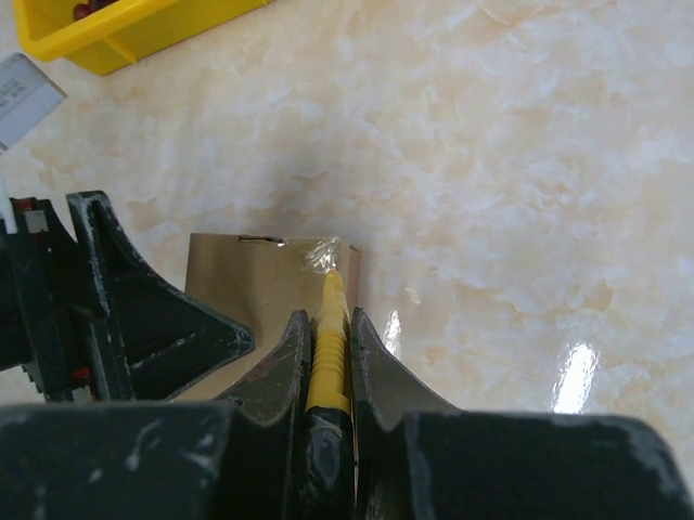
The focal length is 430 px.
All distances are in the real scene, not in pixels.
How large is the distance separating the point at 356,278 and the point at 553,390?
14.8cm

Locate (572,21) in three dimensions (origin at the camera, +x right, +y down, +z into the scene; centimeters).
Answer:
(15.7, -16.9, 29.2)

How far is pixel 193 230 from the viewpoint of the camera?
34.4cm

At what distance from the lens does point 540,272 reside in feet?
0.924

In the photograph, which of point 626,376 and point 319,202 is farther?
point 319,202

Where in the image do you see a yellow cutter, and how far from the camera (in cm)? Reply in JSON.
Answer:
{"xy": [326, 374], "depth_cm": 10.4}

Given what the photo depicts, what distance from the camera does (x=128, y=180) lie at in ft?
1.194

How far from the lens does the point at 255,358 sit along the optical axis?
0.257 meters

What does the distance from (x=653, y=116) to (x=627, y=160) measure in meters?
0.033

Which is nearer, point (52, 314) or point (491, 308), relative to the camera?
point (52, 314)

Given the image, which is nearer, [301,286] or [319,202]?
[301,286]

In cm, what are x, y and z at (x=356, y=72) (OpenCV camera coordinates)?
(0.7, -14.7, 32.5)

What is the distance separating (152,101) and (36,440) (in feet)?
1.298

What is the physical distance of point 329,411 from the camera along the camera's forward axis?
90 mm

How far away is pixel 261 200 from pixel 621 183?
25.3 centimetres

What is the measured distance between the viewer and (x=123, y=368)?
176mm

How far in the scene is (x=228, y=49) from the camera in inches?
13.92

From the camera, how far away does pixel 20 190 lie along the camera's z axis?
0.391 meters
